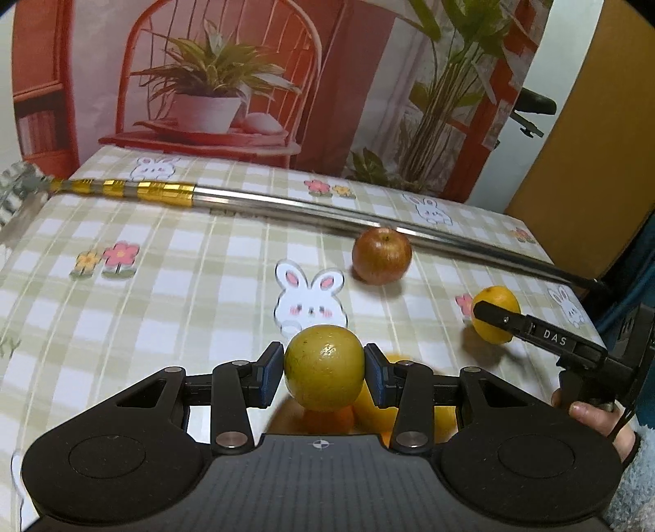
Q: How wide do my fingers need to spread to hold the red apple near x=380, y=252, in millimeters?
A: 62 millimeters
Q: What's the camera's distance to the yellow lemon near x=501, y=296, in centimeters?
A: 27.6 centimeters
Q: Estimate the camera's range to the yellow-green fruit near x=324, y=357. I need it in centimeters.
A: 13.1 centimeters
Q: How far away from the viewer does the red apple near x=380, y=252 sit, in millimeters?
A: 301 millimeters
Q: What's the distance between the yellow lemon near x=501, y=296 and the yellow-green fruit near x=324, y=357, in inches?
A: 9.2 inches
